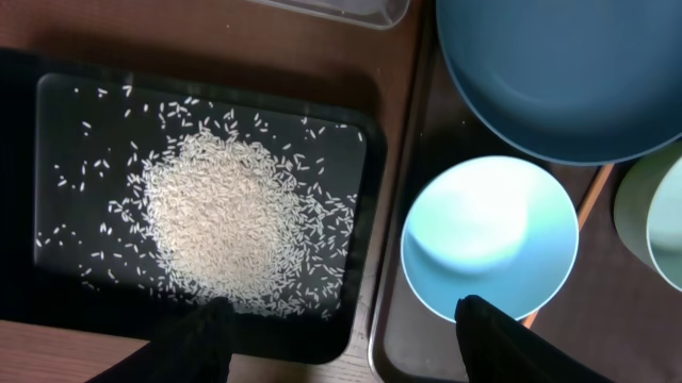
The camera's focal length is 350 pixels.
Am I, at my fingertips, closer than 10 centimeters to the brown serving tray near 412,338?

no

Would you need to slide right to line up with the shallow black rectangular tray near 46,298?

no

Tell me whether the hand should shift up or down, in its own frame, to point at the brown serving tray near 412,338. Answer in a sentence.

You'd move down.

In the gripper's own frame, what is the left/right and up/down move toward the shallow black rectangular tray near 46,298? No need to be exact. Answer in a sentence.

Go 23 centimeters left and 12 centimeters down.

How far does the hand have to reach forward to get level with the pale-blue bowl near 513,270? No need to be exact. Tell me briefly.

The pale-blue bowl near 513,270: 14 centimeters.

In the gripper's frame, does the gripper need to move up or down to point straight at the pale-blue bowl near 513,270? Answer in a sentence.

Move down.

